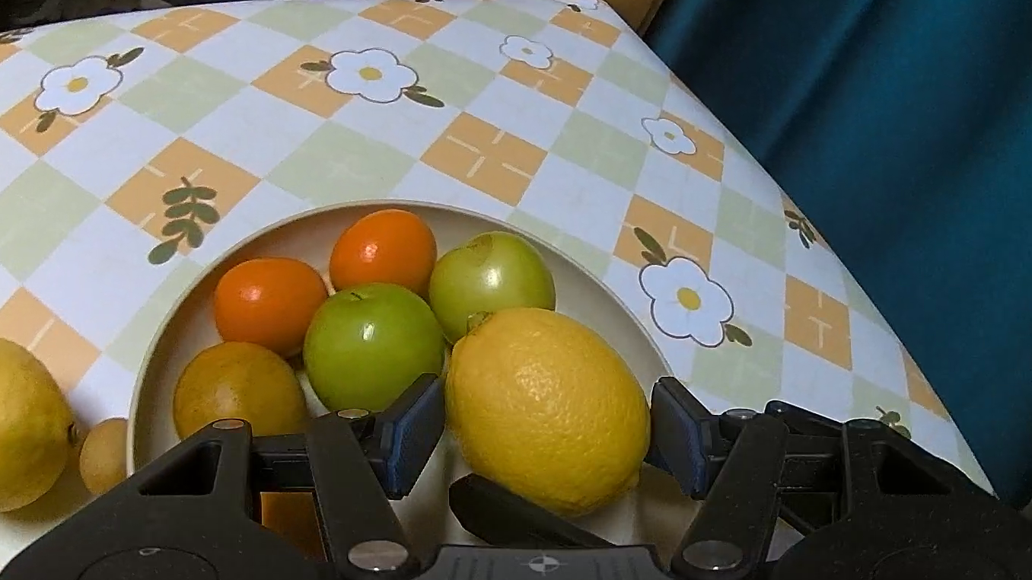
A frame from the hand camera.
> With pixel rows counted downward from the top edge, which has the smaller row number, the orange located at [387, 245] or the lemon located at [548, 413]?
the orange
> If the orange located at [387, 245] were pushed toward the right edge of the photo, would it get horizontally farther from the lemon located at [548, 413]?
no
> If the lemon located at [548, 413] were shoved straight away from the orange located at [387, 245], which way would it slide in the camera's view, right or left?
right
